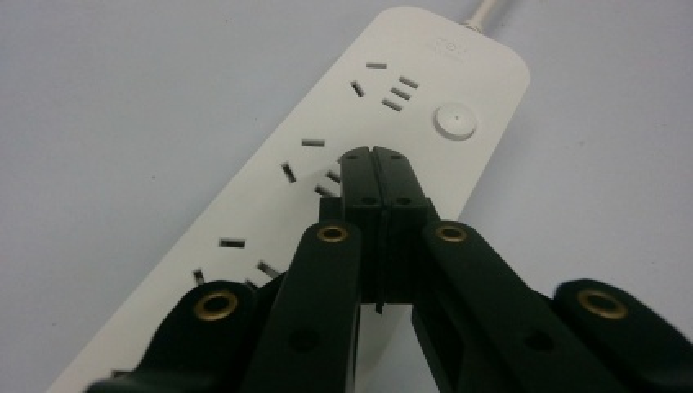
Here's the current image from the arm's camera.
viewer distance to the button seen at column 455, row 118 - 12.5 cm
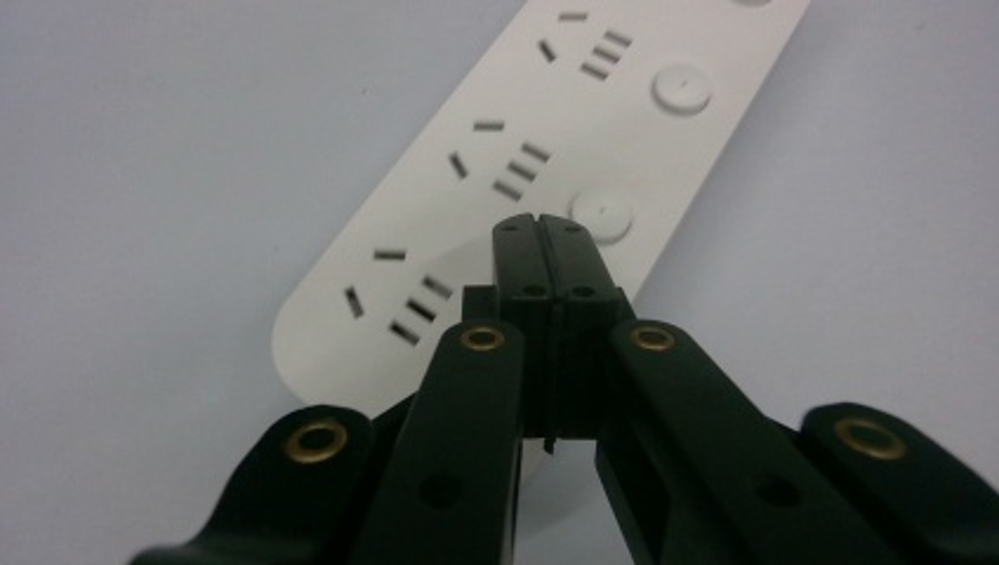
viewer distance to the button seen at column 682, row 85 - 13.1 cm
